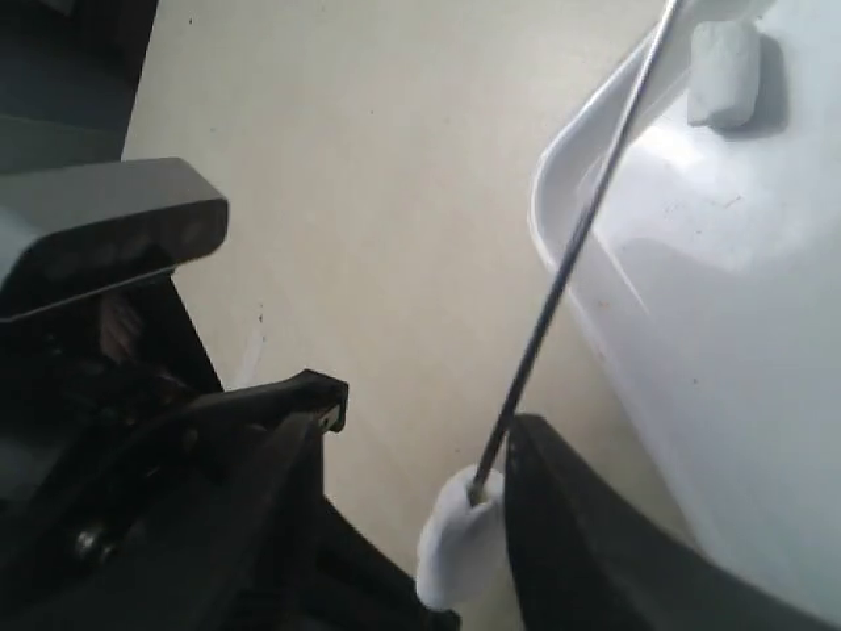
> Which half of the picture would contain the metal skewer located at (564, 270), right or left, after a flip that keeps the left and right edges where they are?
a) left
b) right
b)
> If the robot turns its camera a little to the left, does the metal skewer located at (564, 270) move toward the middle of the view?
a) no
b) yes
a)
